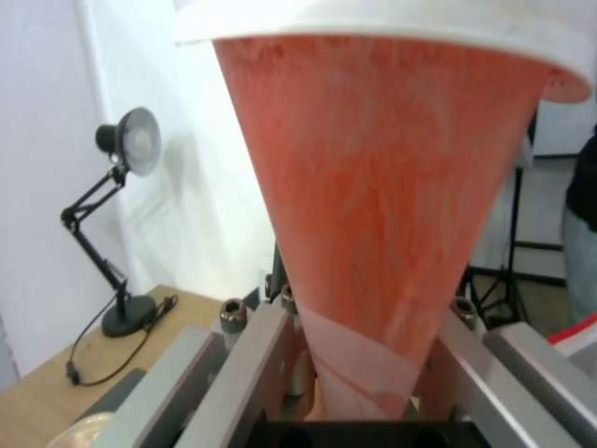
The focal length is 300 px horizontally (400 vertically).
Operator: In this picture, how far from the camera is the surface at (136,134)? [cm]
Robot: Depth: 70.2 cm.
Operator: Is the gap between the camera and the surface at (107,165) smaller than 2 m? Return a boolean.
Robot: true
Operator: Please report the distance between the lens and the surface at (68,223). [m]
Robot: 0.846 m or so.
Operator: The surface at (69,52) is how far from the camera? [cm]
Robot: Depth: 92.4 cm.
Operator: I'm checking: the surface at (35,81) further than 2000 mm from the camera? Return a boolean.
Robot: false
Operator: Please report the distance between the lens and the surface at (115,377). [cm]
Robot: Estimated at 69.7 cm.
